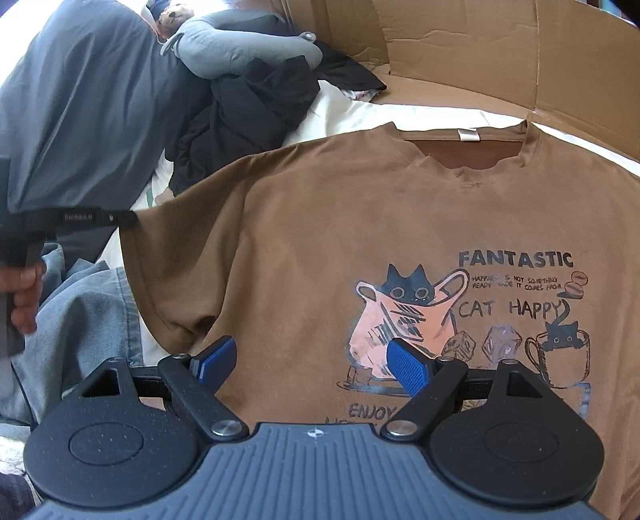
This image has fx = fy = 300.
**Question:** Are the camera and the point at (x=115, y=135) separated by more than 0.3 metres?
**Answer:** Yes.

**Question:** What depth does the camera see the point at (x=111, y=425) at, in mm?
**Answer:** ~49 millimetres.

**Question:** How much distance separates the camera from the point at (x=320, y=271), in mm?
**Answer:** ~275 millimetres.

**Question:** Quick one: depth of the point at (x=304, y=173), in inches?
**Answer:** ~13.6 inches.

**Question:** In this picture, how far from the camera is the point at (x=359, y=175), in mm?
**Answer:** ~324 millimetres.

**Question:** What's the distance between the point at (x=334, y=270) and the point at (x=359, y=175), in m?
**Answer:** ~0.124 metres.

